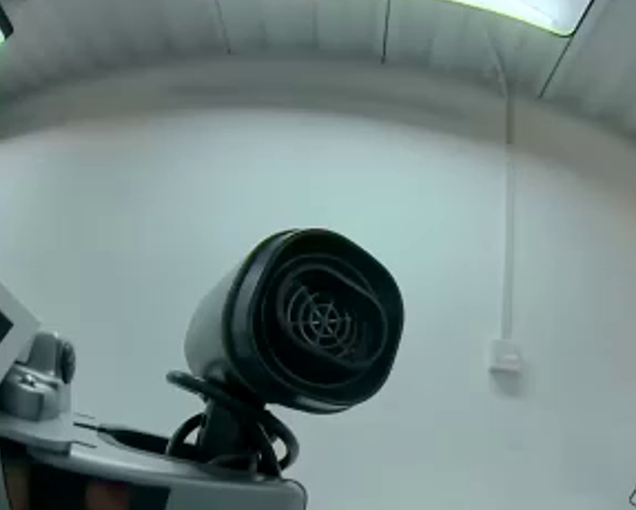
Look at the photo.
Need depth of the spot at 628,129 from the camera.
1225 millimeters.
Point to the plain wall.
535,231
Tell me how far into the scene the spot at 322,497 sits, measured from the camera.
Maybe 762 millimeters.
